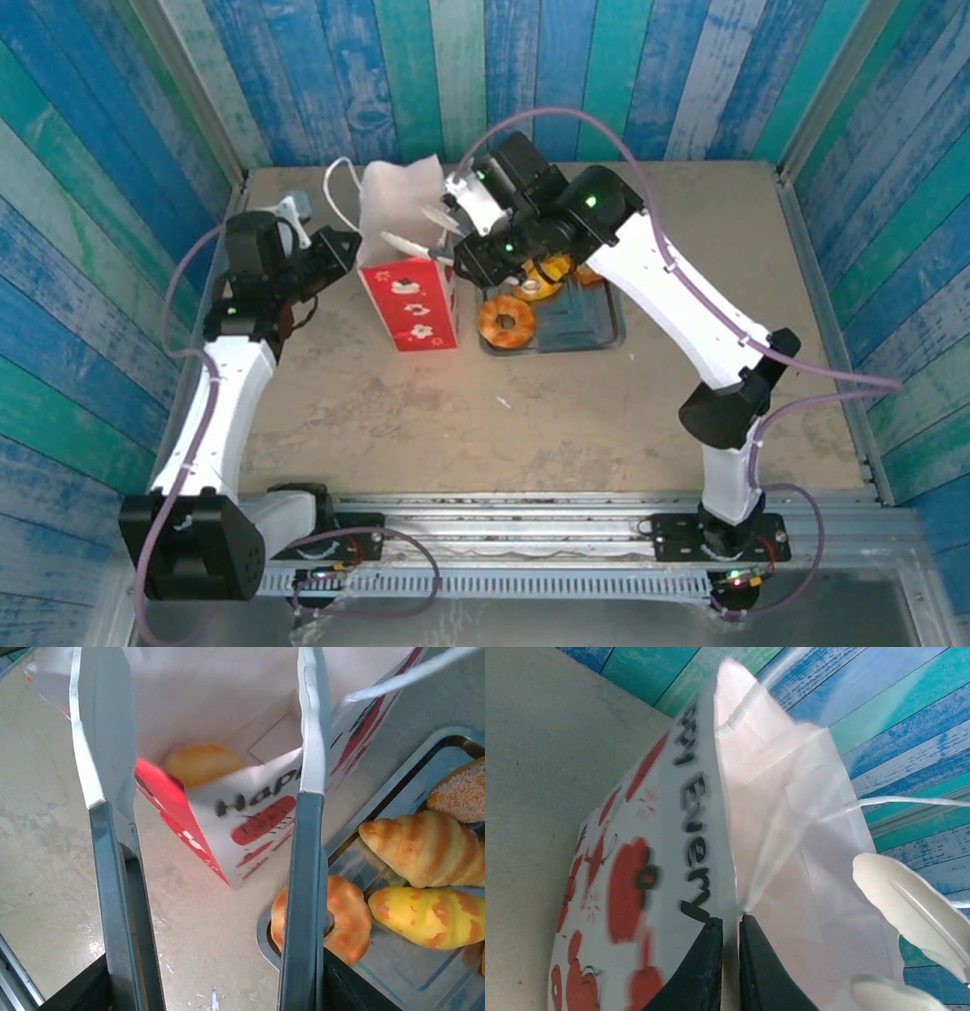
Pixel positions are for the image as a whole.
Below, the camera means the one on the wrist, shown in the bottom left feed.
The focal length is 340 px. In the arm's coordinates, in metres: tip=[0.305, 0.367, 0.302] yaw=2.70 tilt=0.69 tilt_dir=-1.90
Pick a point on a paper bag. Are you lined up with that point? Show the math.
Paper bag: at (255, 810)
Spot straight below the gripper: (242, 930)
Error right in the image ≈ 0.014 m
Error up in the image ≈ 0.067 m
Image right, in the arm's axes = (cos(yaw), sin(yaw)) = (cos(2.70), sin(2.70)) = (-0.904, 0.427)
Image up, in the arm's axes = (-sin(yaw), cos(yaw)) = (-0.427, -0.904)
Move = error right × image right + error up × image up = 0.014 × (-0.904, 0.427) + 0.067 × (-0.427, -0.904) = (-0.041, -0.055) m
New position = tip + move = (0.305, 0.367) + (-0.041, -0.055) = (0.264, 0.312) m
Length of the move = √((-0.041)² + (-0.055)²) = 0.069 m
Lined up (within 0.02 m)? 0.069 ≥ 0.02, so no
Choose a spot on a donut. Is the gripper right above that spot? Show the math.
Donut: at (351, 914)
Spot straight below the gripper: (242, 930)
Error right in the image ≈ 0.114 m
Error up in the image ≈ 0.017 m
Image right, in the arm's axes = (cos(yaw), sin(yaw)) = (cos(2.70), sin(2.70)) = (-0.904, 0.427)
Image up, in the arm's axes = (-sin(yaw), cos(yaw)) = (-0.427, -0.904)
Move = error right × image right + error up × image up = 0.114 × (-0.904, 0.427) + 0.017 × (-0.427, -0.904) = (-0.110, 0.033) m
New position = tip + move = (0.305, 0.367) + (-0.110, 0.033) = (0.195, 0.400) m
Length of the move = √((-0.110)² + 0.033²) = 0.115 m
Lined up (within 0.02 m)? 0.115 ≥ 0.02, so no
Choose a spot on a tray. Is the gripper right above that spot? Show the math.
Tray: at (387, 795)
Spot straight below the gripper: (242, 930)
Error right in the image ≈ 0.171 m
Error up in the image ≈ 0.153 m
Image right, in the arm's axes = (cos(yaw), sin(yaw)) = (cos(2.70), sin(2.70)) = (-0.904, 0.427)
Image up, in the arm's axes = (-sin(yaw), cos(yaw)) = (-0.427, -0.904)
Move = error right × image right + error up × image up = 0.171 × (-0.904, 0.427) + 0.153 × (-0.427, -0.904) = (-0.220, -0.065) m
New position = tip + move = (0.305, 0.367) + (-0.220, -0.065) = (0.085, 0.302) m
Length of the move = √((-0.220)² + (-0.065)²) = 0.229 m
Lined up (within 0.02 m)? 0.229 ≥ 0.02, so no
